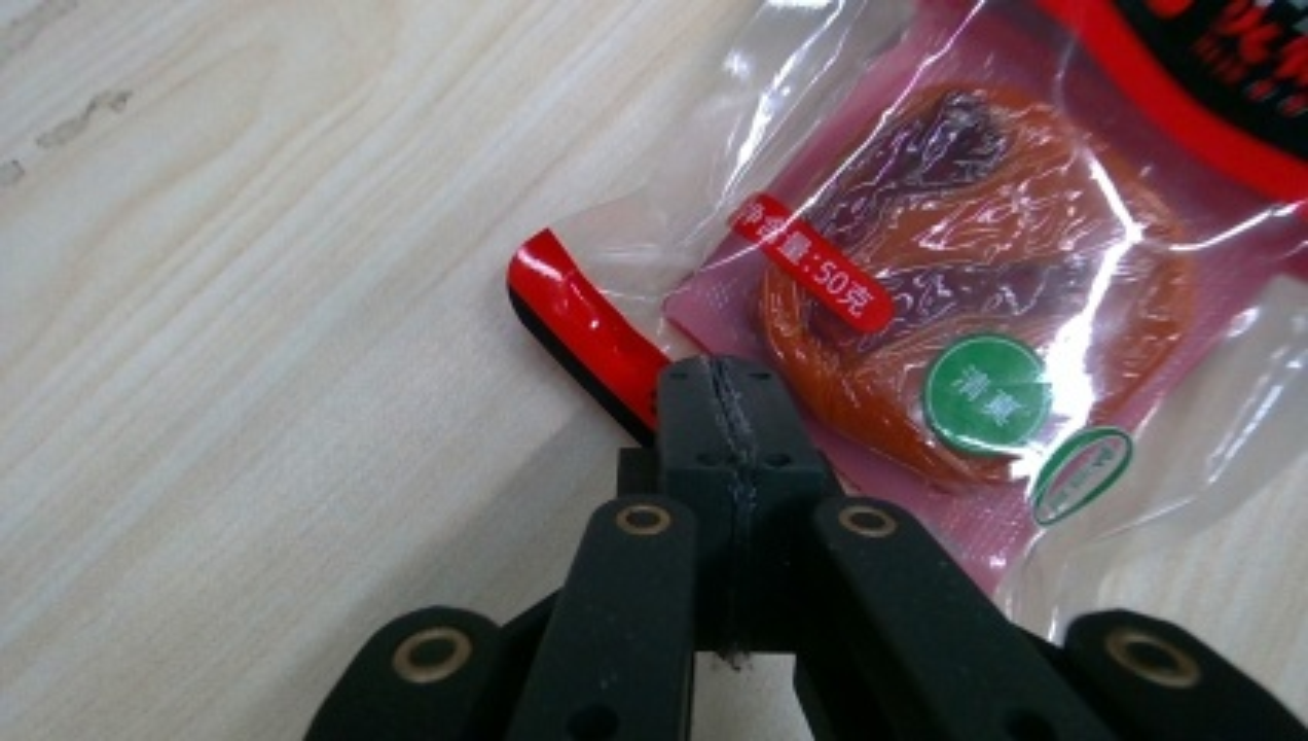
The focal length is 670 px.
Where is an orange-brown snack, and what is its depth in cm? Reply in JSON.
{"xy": [1010, 230], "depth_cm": 10.0}
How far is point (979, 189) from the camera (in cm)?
10.2
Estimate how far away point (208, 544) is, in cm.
11.2
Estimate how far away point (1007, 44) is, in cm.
11.0
